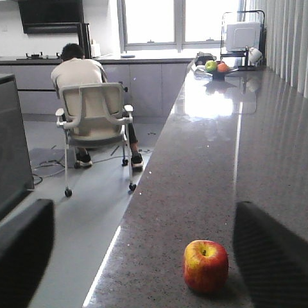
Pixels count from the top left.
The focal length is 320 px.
Prompt: To grasp the apple at (x=205, y=265), what opening width is needed (feet)? Reply in plain English.
Response: roughly 0.2 feet

Prompt: What's the distance from my viewpoint to the dish rack at (x=243, y=35) (feet)? Reply in plain English.
Response: The camera is 9.8 feet from the dish rack at (x=243, y=35).

Prompt: Depth of the fruit bowl at (x=217, y=67) from the viewer (feet)? Reply in plain English.
Response: It's about 7.4 feet away.

Prompt: Find the distance between the apple at (x=205, y=265) and the camera. Answer in feet. Reply in plain English.
Response: Roughly 1.5 feet from the viewpoint.

